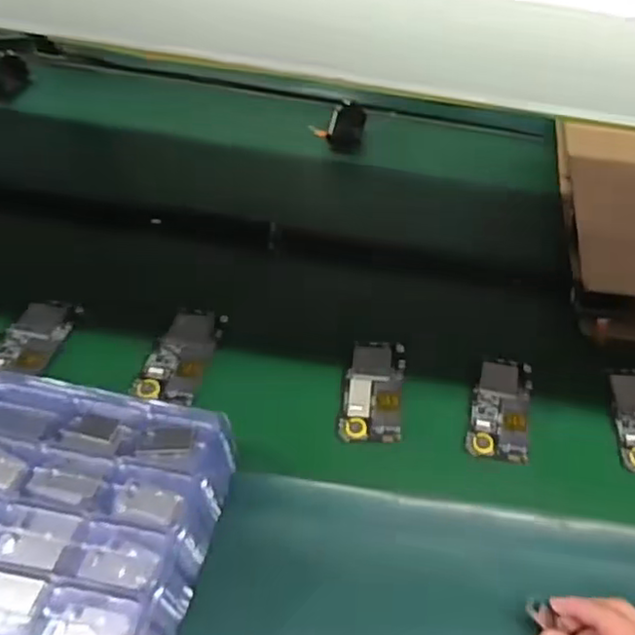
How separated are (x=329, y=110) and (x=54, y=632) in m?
0.75

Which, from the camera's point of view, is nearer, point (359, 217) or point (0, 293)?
point (359, 217)

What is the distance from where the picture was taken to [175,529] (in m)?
0.52

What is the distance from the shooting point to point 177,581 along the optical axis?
51.8 centimetres

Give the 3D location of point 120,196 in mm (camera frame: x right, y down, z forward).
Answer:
(-343, -226, 1253)

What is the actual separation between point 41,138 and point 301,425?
716mm

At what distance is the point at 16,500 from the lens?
546 mm

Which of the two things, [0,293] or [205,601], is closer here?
[205,601]

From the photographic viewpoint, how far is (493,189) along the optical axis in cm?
94.5

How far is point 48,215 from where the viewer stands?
1146 millimetres

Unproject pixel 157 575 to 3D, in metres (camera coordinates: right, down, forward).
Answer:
(-0.108, 0.185, 0.498)

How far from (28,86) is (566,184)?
83.3 cm

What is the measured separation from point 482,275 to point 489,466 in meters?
0.39

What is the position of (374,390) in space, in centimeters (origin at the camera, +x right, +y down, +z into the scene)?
(6.8, 7.6, 68.1)

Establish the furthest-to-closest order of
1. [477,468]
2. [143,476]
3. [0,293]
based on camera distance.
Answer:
[0,293]
[477,468]
[143,476]

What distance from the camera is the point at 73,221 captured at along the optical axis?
3.905 feet

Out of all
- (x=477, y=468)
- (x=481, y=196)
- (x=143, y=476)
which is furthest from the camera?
(x=481, y=196)

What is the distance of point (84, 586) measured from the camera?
502 mm

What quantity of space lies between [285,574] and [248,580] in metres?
0.03

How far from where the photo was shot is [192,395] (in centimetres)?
68.6

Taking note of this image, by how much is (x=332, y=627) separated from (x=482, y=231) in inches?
24.64

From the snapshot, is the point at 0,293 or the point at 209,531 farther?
the point at 0,293

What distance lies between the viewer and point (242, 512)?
57.7cm
